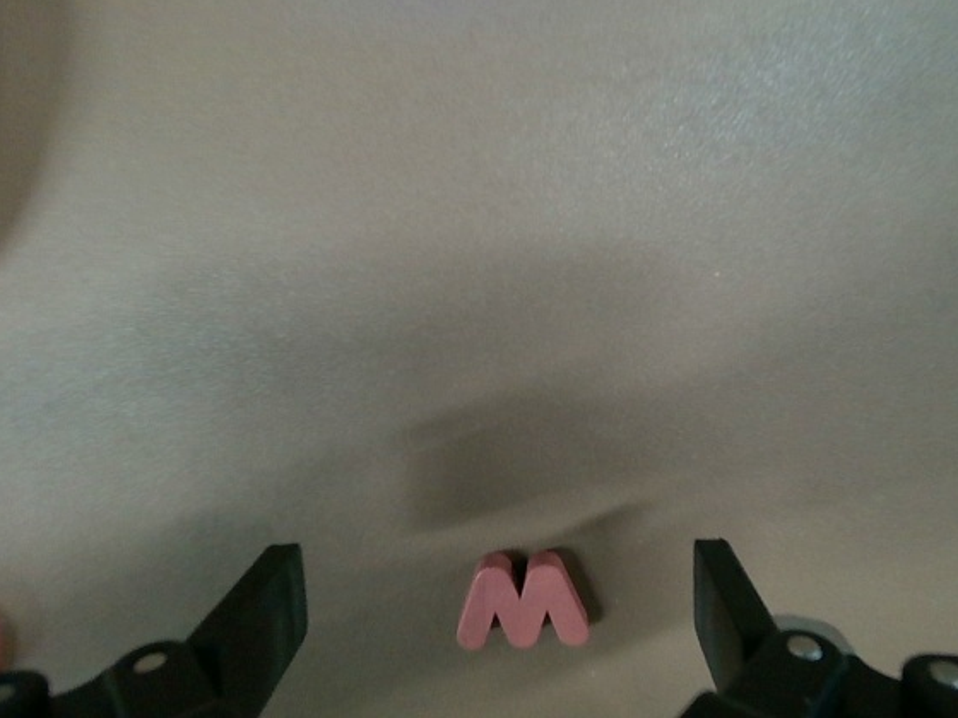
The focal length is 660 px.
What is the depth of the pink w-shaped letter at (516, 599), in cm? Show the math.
Physical span: about 3.0 cm
Edge pixels: (466, 601), (579, 597)
Span in the image = sqrt((579 - 466)^2 + (601 - 597)^2) = 113 px
Distance = focal length * physical span / span in the image = 660 * 3.0 / 113 = 17.5 cm
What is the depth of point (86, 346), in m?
0.18
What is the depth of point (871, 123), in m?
0.17
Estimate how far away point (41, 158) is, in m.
0.17
